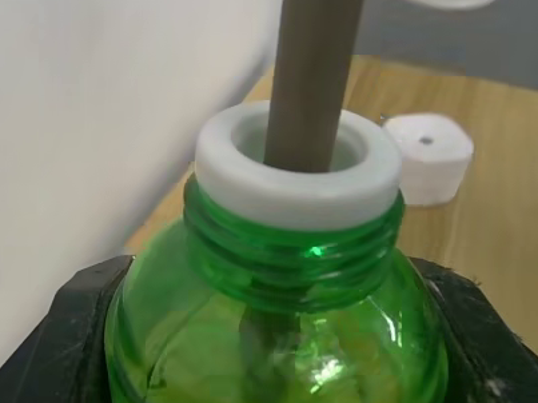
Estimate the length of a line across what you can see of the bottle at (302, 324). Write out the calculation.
Physical size ≈ 4.4 cm
Opposite edges: (106, 324), (443, 324)
Apparent size = 443 - 106 = 337 px
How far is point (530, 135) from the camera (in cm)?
42.4
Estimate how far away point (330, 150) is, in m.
0.063
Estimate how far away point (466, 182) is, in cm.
39.1
